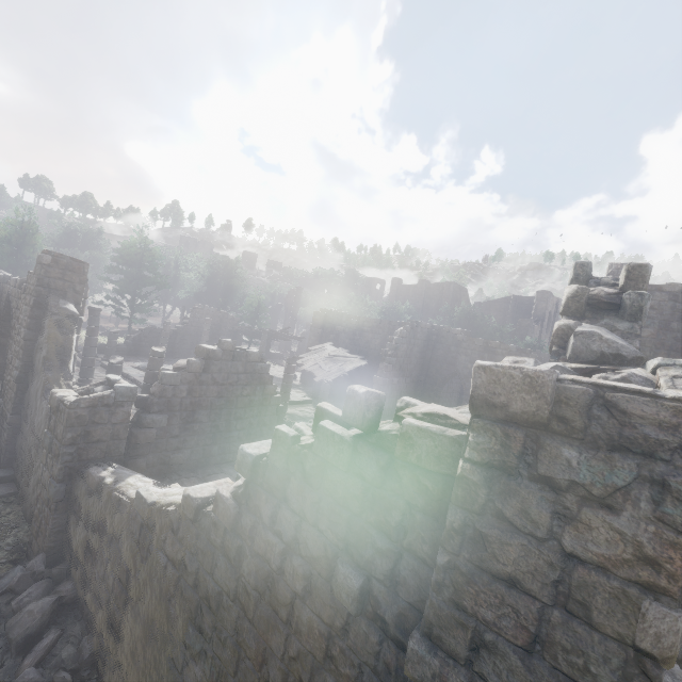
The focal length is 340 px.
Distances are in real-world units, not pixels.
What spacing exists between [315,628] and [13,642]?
22.5 ft

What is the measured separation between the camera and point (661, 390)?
209 cm

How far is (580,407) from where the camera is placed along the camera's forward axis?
217 cm

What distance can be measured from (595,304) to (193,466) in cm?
1133

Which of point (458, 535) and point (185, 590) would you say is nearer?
point (458, 535)

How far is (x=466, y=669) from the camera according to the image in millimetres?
2453

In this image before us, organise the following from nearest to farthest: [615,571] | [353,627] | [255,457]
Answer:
[615,571], [353,627], [255,457]

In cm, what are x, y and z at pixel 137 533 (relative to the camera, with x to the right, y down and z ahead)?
(-371, 351, 623)

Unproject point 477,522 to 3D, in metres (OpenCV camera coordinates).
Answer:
(1.00, 1.32, 2.48)

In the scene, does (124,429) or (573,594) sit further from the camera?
(124,429)

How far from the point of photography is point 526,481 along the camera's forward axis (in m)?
2.32

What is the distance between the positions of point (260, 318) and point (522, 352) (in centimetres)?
2980

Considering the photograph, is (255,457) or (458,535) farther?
(255,457)

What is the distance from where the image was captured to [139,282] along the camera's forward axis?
34.7 meters

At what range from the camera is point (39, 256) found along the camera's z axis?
11.1 m

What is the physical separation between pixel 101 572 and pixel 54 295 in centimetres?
906

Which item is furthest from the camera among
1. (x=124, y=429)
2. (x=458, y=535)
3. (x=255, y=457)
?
(x=124, y=429)

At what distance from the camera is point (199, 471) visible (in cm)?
1085

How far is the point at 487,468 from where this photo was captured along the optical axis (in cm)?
247

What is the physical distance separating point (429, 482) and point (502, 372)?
1243 millimetres

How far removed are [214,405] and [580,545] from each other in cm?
1068

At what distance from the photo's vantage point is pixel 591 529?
6.86 ft

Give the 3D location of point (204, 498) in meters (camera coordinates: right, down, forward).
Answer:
(-2.13, 2.45, 5.30)
